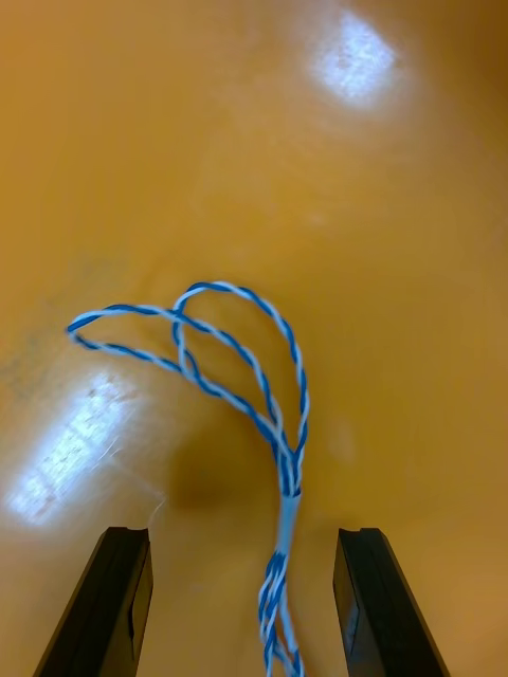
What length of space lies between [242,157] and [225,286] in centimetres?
3.1

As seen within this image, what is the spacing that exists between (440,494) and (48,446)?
0.360 ft

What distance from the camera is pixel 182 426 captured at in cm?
11.4

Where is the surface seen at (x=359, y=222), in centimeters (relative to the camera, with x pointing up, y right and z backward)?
(2.7, 2.7, -9.9)

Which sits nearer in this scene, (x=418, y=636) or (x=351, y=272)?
(x=418, y=636)

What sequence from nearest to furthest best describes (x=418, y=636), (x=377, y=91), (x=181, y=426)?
(x=418, y=636) → (x=377, y=91) → (x=181, y=426)

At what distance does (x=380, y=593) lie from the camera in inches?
3.19

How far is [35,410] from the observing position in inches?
4.59

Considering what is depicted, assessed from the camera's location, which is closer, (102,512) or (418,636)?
(418,636)

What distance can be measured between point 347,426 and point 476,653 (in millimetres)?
81

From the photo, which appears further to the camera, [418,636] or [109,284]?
[109,284]

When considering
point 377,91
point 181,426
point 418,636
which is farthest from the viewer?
point 181,426

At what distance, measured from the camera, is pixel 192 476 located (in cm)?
11.7

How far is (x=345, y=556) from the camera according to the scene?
0.091m

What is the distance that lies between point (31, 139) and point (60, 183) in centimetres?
1.2

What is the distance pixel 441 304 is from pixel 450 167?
0.103 ft

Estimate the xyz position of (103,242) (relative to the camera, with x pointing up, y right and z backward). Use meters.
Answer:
(0.024, -0.036, -0.105)

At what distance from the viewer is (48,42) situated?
96mm

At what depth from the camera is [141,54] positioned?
9.5 centimetres

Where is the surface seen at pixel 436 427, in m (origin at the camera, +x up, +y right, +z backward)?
(-0.023, 0.050, -0.108)

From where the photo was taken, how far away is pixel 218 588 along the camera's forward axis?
0.407ft

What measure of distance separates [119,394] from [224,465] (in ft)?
0.115

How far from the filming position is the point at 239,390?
11.0cm
